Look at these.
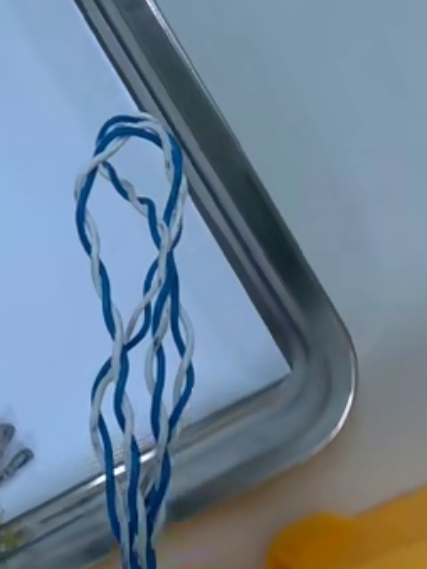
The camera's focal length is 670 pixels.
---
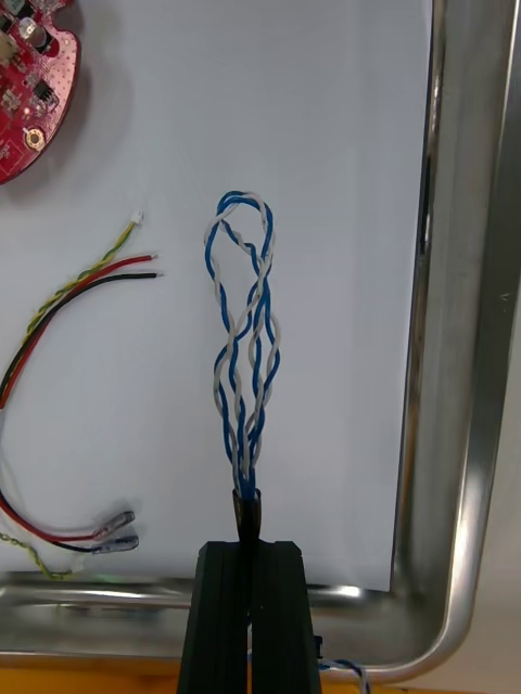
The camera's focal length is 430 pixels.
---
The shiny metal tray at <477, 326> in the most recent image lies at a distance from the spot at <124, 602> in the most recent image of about 0.205 m.
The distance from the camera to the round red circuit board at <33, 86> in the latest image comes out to 0.137 m.
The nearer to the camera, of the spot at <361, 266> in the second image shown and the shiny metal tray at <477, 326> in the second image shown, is the shiny metal tray at <477, 326> in the second image shown.
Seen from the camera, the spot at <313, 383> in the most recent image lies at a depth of 0.175 m.
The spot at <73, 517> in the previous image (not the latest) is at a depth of 0.286 m.
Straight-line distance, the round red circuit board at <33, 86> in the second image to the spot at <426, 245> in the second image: 0.144 m.
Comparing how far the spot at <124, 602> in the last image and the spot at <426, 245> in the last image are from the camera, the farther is the spot at <124, 602> in the last image.
